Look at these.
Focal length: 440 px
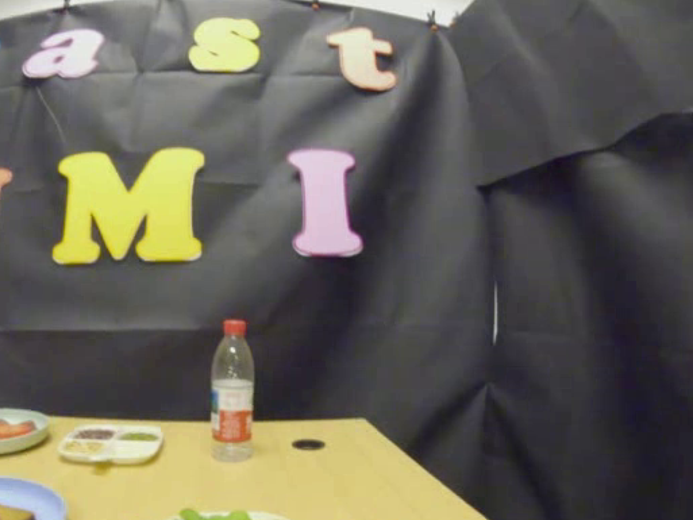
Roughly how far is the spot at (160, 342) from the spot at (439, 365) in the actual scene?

0.669 metres

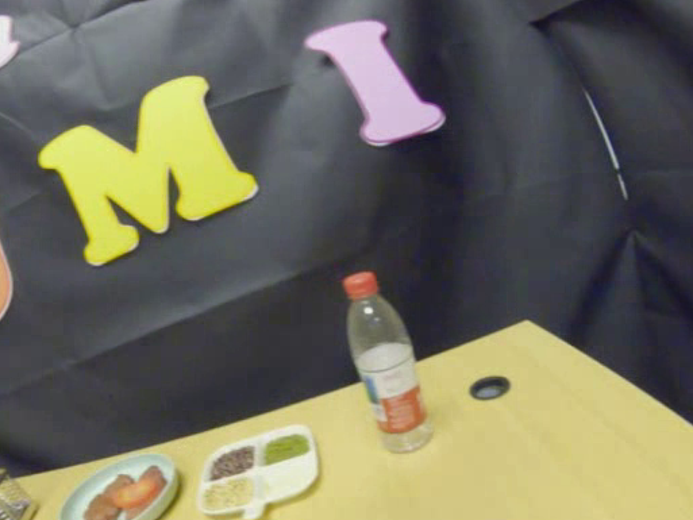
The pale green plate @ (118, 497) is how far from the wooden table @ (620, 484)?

0.623 metres

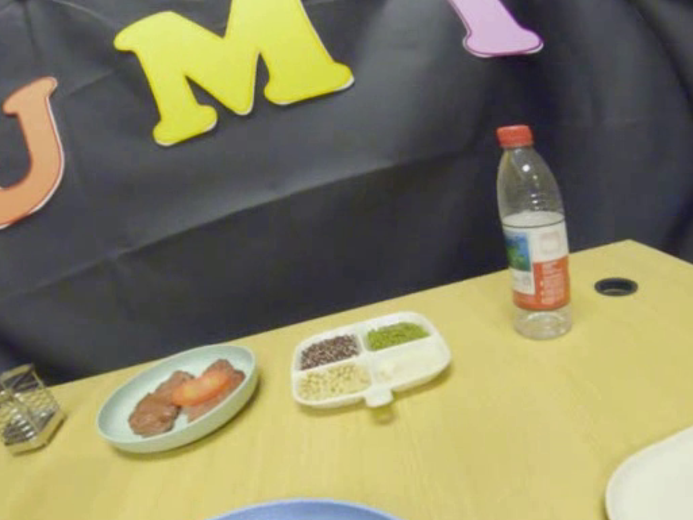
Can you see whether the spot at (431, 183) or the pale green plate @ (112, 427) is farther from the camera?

The spot at (431, 183)

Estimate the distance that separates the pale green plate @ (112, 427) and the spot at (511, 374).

0.424 metres

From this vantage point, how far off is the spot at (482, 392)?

0.348 metres

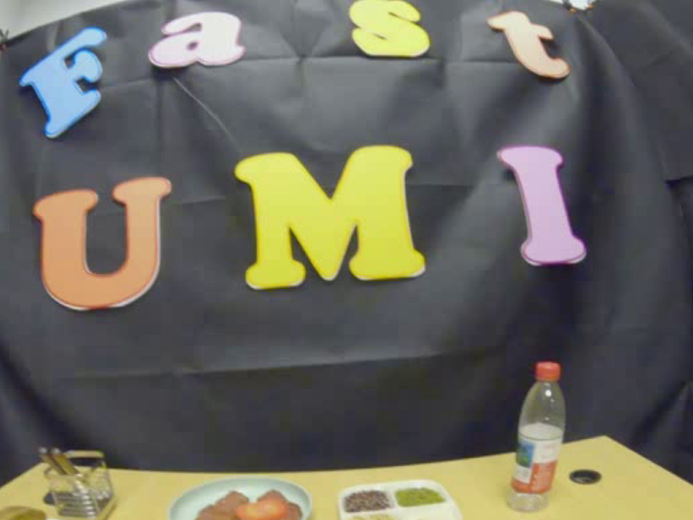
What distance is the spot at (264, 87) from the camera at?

0.902 metres

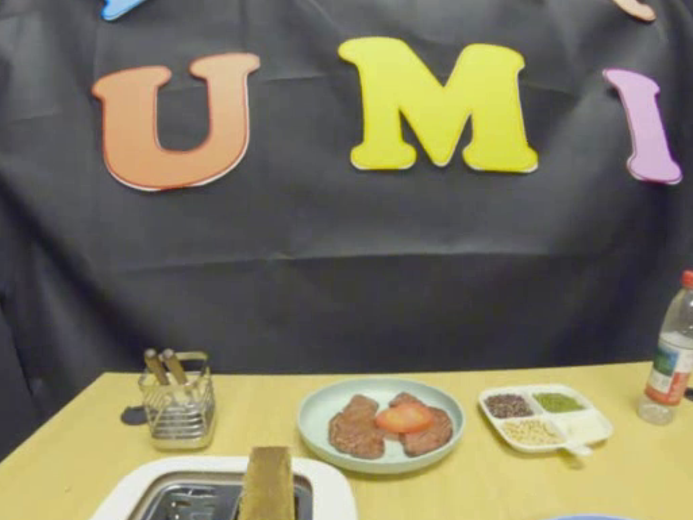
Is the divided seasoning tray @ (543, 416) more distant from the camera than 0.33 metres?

Yep

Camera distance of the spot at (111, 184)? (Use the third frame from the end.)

0.680 metres

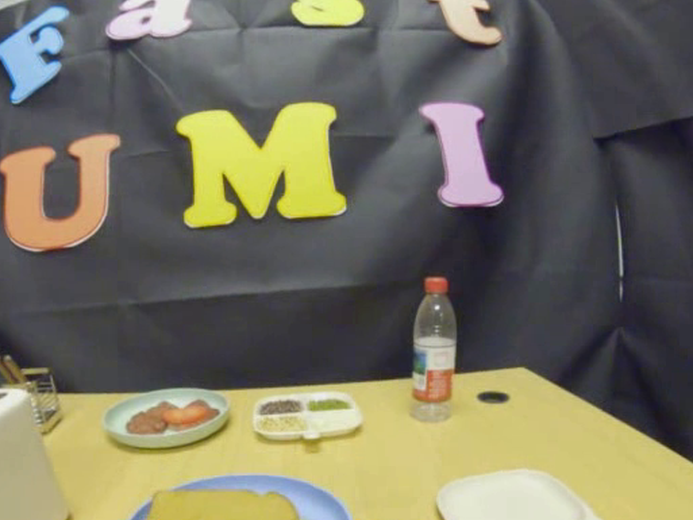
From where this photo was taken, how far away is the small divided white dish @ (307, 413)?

0.604 metres

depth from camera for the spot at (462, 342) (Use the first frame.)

1.042 metres

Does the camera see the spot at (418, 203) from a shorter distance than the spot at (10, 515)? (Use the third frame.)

Nope

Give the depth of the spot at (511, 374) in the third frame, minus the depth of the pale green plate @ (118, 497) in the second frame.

-0.087 metres

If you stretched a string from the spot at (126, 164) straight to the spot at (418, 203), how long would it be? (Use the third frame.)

0.508 metres

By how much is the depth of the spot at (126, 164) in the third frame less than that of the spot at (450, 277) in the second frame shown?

0.164 metres

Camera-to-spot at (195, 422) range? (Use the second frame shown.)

0.763 metres

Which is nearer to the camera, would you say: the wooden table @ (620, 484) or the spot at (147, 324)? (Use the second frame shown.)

The wooden table @ (620, 484)

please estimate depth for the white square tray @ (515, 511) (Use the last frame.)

0.322 metres

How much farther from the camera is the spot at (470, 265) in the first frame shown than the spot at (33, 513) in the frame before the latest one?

0.798 metres

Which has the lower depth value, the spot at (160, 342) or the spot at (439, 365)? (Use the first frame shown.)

The spot at (160, 342)

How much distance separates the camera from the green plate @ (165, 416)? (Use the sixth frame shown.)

0.577 metres

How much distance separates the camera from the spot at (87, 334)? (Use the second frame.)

0.718 metres

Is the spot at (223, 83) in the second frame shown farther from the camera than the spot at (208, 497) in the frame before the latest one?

Yep

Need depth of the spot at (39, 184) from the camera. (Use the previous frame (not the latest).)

0.666 metres

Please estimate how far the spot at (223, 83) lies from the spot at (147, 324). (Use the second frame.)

0.551 metres

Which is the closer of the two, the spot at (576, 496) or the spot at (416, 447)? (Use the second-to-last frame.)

The spot at (576, 496)

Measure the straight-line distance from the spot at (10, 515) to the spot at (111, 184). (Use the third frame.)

0.619 metres

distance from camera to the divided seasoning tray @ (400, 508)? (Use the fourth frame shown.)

0.492 metres

